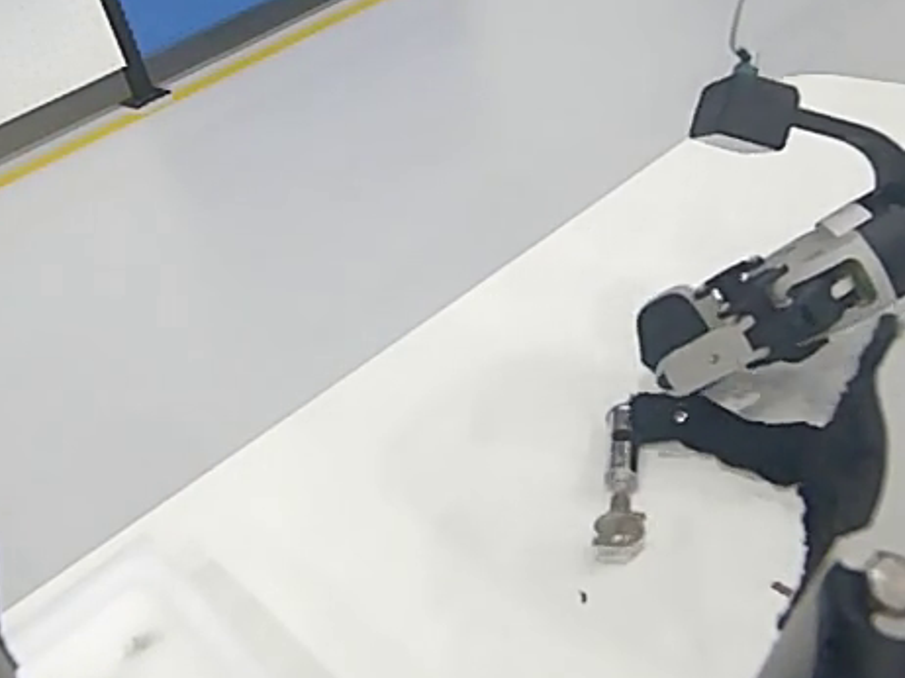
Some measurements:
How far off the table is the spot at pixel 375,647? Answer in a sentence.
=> Its height is 0 mm.
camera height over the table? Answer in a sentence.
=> It's 374 mm up.
